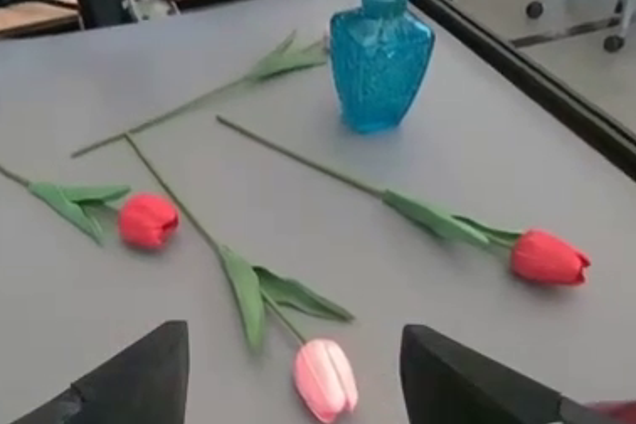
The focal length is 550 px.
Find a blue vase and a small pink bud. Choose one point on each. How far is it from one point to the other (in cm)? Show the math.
Blue vase: at (382, 37), depth ≈ 42.0 cm
Small pink bud: at (325, 386), depth ≈ 30.2 cm
Difference in the image plane ≈ 24.8 cm
Depth difference = 42.0 − 30.2 = 11.8 cm
Distance = √(difference in the image plane² + depth difference²) = √(24.8² + 11.8²) = 27.5 cm
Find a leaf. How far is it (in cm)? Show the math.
Location: (285, 290)
Edge pixels: (259, 280), (351, 319)
Apparent size = √((351 − 259)² + (319 − 280)²) = 100 px
Physical size ≈ 6.7 cm
Depth = focal length × physical size / apparent size = 550 × 6.7 / 100 = 36.9 cm
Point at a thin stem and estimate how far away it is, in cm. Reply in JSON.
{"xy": [248, 133], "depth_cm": 50.0}
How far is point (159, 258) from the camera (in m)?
0.404
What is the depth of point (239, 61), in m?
0.582
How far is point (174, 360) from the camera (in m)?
0.087
